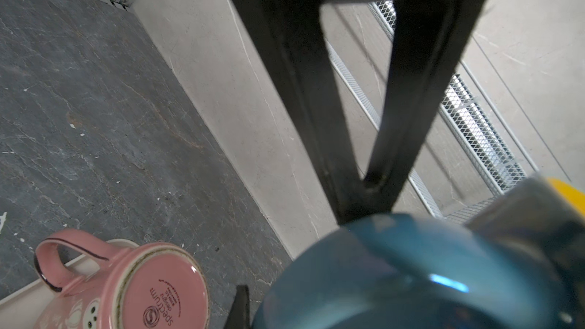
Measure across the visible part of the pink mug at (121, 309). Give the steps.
Real span ≈ 12.1 cm
Edge pixels: (49, 303), (208, 317)
Span in pixels = √((208 − 49)² + (317 − 303)²) = 160 px
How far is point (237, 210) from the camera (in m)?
0.48
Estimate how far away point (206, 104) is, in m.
0.58
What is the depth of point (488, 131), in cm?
39.7
